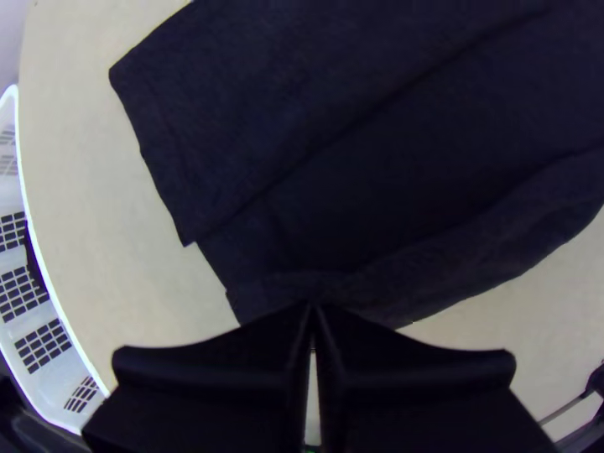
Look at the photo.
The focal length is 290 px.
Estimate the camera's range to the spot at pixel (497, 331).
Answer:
186 millimetres
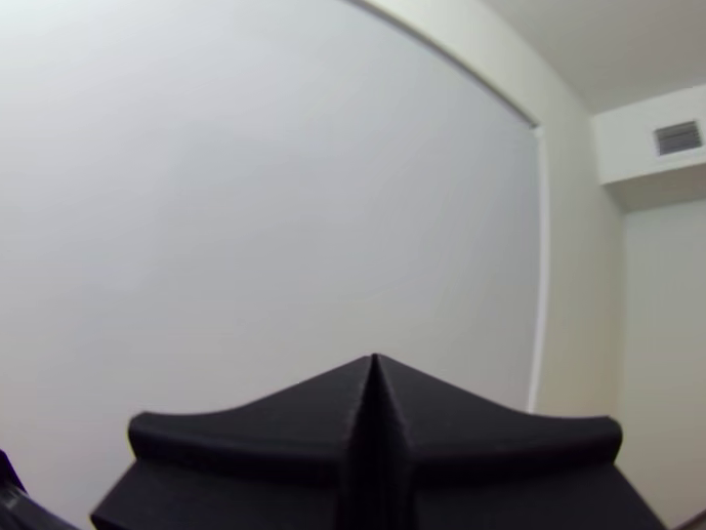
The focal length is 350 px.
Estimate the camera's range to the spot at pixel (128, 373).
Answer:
385 millimetres
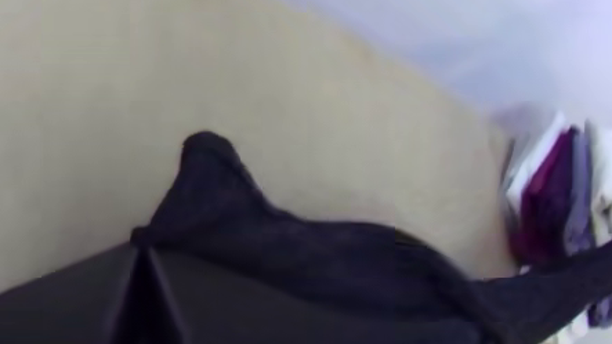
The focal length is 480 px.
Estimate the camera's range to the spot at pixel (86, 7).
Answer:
251 millimetres
